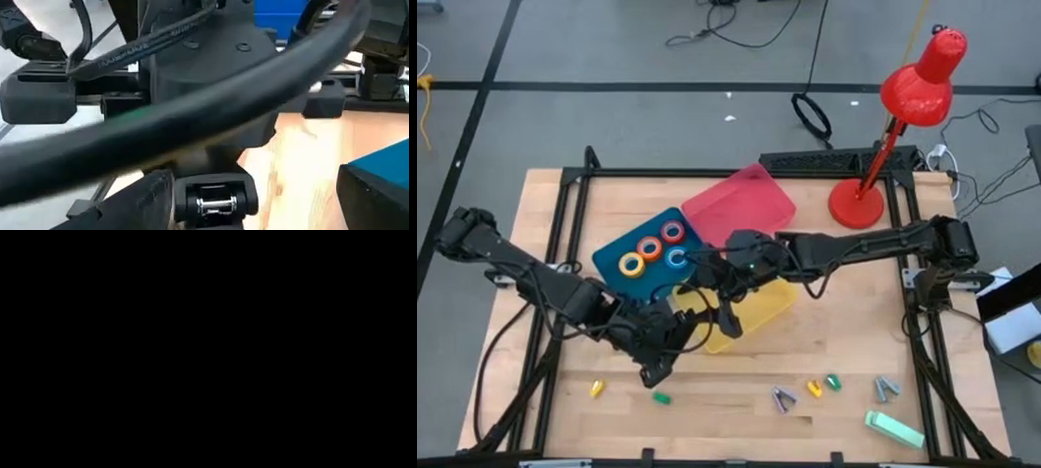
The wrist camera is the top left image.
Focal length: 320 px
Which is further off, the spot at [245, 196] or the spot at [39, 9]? The spot at [39, 9] is further away.
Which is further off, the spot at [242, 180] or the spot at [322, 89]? The spot at [322, 89] is further away.
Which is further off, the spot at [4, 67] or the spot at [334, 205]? The spot at [4, 67] is further away.
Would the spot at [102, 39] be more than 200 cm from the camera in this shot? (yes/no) yes
